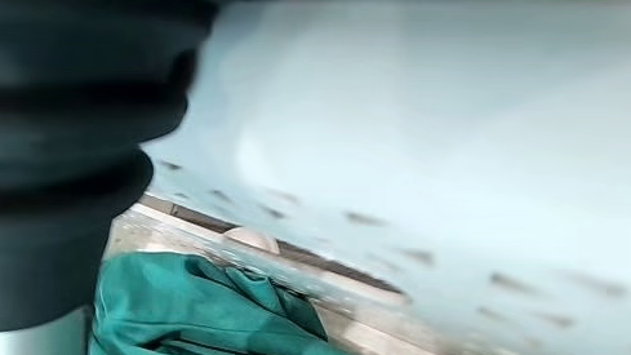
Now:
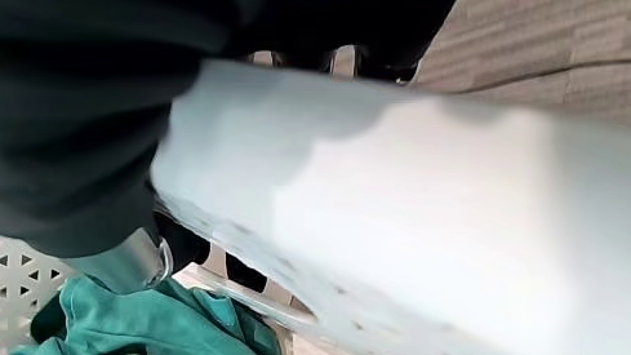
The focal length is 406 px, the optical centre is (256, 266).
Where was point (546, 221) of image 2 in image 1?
out of view
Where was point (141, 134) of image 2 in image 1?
moved
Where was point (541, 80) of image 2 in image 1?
out of view
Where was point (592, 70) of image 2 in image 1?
out of view
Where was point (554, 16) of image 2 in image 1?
out of view
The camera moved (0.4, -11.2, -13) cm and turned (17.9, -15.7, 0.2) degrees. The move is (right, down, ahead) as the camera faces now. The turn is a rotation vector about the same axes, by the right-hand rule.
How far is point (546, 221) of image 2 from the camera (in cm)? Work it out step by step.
Match in image 1: out of view, so can't triangulate
Depth ≈ 4.0 cm
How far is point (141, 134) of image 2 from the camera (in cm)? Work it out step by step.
Match in image 1: it moved, so can't triangulate
Depth ≈ 6.2 cm
